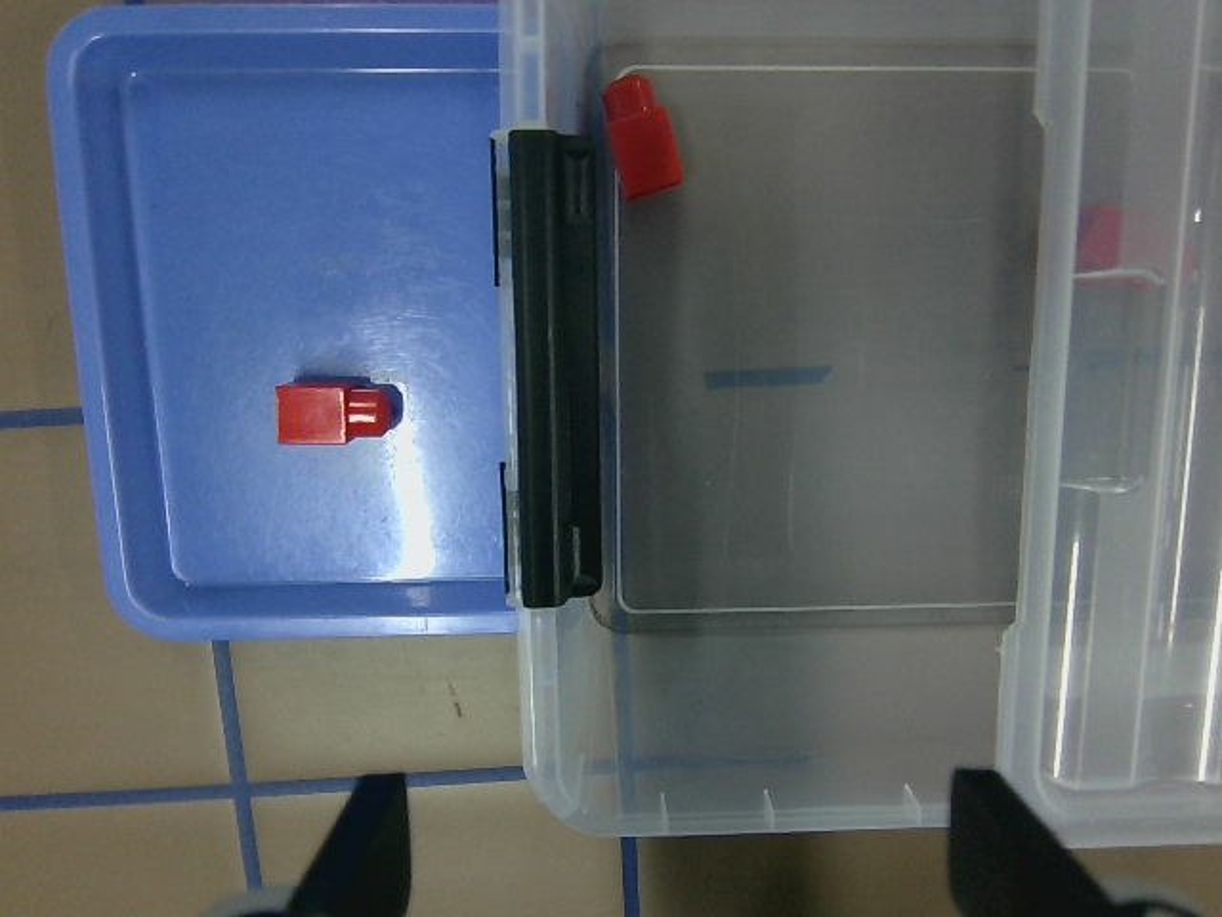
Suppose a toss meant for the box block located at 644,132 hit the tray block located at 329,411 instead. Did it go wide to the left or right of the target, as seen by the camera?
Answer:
Left
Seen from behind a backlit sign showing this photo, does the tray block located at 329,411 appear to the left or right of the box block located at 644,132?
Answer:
Right
